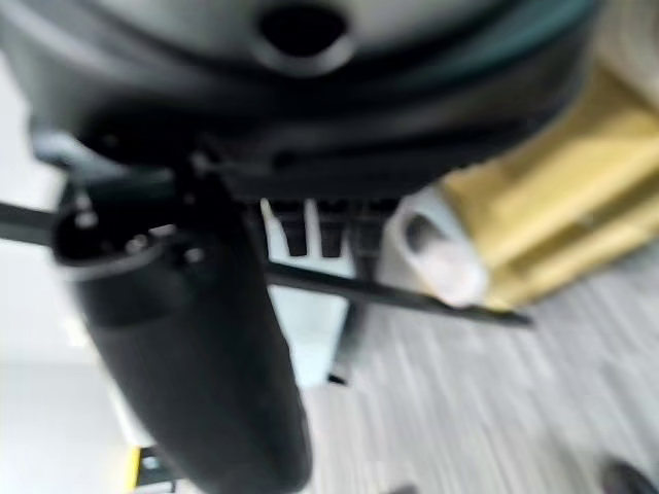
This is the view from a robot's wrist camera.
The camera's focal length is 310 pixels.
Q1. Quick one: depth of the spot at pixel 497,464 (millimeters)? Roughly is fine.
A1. 727 millimeters

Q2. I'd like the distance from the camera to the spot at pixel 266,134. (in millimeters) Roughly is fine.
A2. 53 millimeters

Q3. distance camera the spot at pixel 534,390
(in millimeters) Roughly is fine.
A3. 685 millimeters

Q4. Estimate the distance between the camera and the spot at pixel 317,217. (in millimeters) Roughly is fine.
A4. 130 millimeters

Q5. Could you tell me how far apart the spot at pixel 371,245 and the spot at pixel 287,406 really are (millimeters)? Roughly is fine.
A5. 85 millimeters

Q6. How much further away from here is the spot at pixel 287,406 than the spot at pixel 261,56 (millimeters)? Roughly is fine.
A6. 33 millimeters

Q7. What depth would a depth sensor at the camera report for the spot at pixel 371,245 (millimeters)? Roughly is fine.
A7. 145 millimeters

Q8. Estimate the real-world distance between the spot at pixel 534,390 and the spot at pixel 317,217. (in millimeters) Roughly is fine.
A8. 786 millimeters

